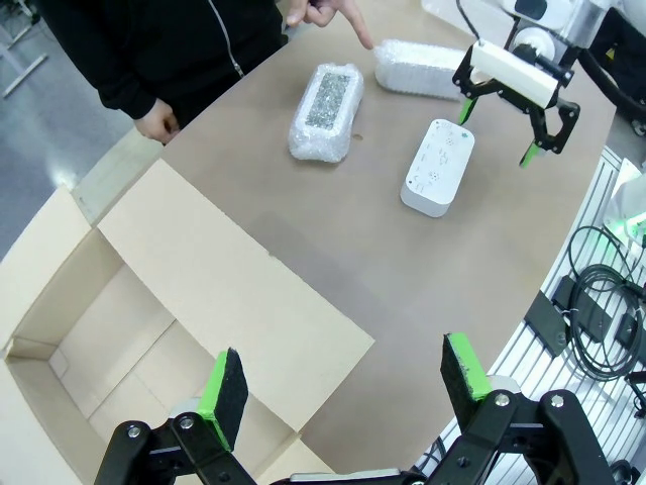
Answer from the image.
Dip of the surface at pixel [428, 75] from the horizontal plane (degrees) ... 89
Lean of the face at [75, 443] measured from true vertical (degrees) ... 1
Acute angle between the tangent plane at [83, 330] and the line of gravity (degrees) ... 89
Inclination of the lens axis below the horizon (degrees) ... 72
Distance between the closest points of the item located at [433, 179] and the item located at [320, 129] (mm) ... 92
